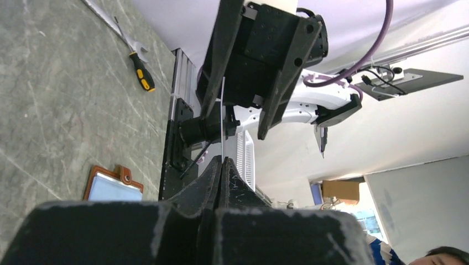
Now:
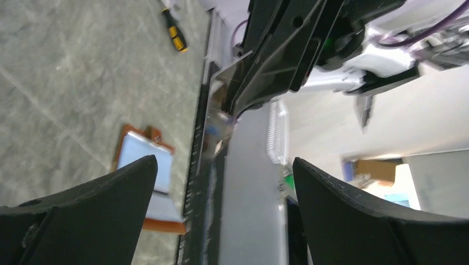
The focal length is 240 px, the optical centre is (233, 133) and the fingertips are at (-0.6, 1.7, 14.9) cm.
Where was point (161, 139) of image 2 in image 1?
[130, 177]
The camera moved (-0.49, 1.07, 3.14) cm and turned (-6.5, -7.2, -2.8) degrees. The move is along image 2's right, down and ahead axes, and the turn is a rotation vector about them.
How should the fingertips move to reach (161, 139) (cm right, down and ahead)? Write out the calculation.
Match in image 1: (130, 177)
Lens distortion: small
Without the rotation = (130, 177) rotated by (6.5, 7.2, 2.8) degrees = (164, 144)
Disparity in y = 144 − 139 = 5 px, too small to triangulate
Estimated depth ≈ 39.1 cm
Right of the camera ≈ -11.9 cm
Down from the camera ≈ 1.0 cm
Offset = (right, down, depth) − fingertips = (-11.9, 1.0, 39.1) − (-0.6, 1.7, 14.9) = (-11.3, -0.7, 24.2) cm
Between the fingers? no
